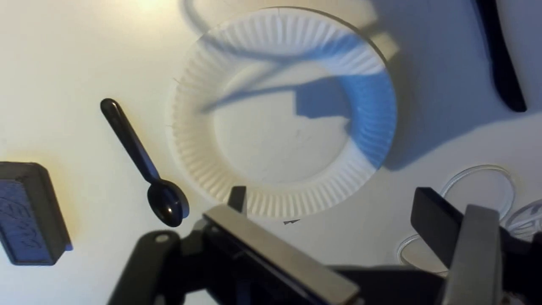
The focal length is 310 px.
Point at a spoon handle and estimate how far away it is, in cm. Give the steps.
Position in the image: (111, 110)
Edges: (105, 98), (153, 182)
Size in pixels = √((153 − 105)² + (182 − 98)²) = 97 px
Physical size ≈ 9.8 cm
Distance from the camera = focal length × physical size / size in pixels = 310 × 9.8 / 97 = 31.3 cm
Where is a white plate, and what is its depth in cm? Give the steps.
Position in the image: (283, 108)
Edges: (181, 76), (388, 151)
Size in pixels = √((388 − 181)² + (151 − 76)²) = 220 px
Physical size ≈ 21.7 cm
Distance from the camera = focal length × physical size / size in pixels = 310 × 21.7 / 220 = 30.6 cm
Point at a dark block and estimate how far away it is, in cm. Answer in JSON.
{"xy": [34, 237], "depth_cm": 34.3}
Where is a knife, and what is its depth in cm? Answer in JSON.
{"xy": [505, 77], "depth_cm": 29.8}
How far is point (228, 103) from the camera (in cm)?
30.3
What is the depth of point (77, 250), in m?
0.395
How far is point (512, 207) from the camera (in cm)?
38.1
